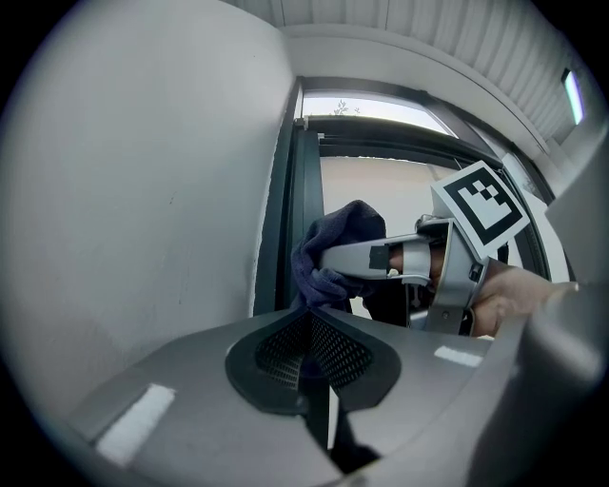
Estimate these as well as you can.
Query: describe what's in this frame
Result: Fisheye wrist view of a dark-framed window or glass door beside a white wall, with a second gripper carrying a black-and-white marker and holding a dark blue cloth.
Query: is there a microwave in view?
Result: No, no microwave here.
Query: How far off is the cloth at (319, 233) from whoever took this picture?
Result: Roughly 140mm.
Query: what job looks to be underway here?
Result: Looks like someone is using a hand-held gripper to wipe the window or door frame with a cloth.
